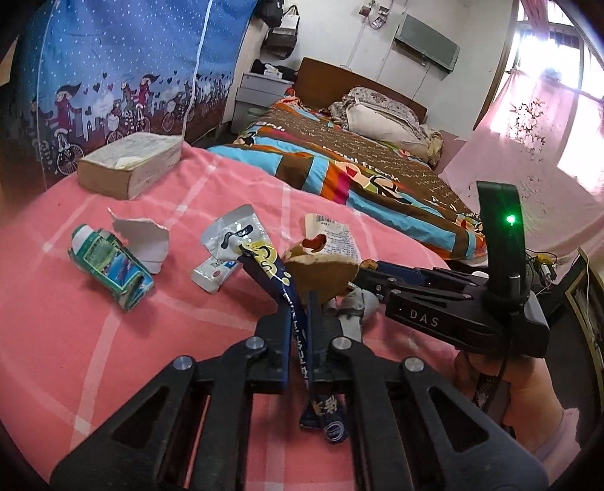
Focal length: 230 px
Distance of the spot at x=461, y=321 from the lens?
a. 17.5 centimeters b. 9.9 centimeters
b

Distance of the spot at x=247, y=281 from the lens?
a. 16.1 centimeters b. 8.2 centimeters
a

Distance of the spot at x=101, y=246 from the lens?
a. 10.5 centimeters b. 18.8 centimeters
a

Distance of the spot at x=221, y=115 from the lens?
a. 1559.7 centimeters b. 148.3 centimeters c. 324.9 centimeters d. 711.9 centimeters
b

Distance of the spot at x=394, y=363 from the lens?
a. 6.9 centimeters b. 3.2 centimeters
a

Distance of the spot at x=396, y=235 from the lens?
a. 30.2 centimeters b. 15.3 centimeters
a

